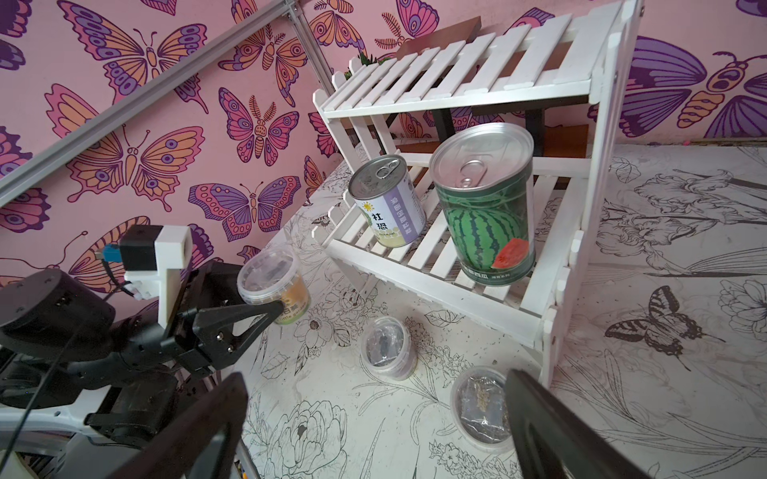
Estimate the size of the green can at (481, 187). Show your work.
Real size ~ 13.4 cm
Edge pixels: (480, 125), (483, 283)
Size in the image = sqrt((483 - 480)**2 + (283 - 125)**2) = 158 px
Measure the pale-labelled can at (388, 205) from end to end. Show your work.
Real size ~ 10.8 cm
Edge pixels: (371, 160), (403, 245)
Size in the image = sqrt((403 - 371)**2 + (245 - 160)**2) = 91 px
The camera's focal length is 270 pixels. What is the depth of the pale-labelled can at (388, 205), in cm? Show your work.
Depth = focal length * real size / size in the image = 270 * 10.8 / 91 = 32.0 cm
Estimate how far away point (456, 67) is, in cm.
24.8
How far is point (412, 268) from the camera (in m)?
0.316
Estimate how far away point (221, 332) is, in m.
0.266
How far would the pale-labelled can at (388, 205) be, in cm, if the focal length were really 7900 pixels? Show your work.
Depth = focal length * real size / size in the image = 7900 * 10.8 / 91 = 937.6 cm
